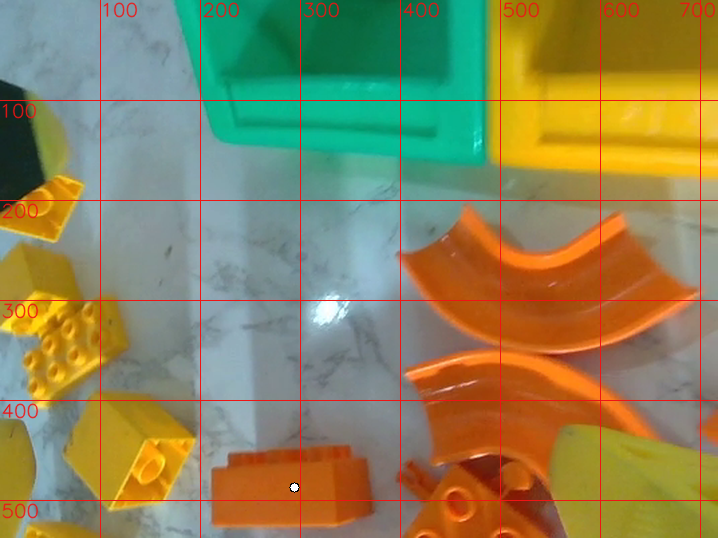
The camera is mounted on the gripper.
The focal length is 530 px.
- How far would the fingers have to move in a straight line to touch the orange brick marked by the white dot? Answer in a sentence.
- I'd put it at 8.7 centimetres.
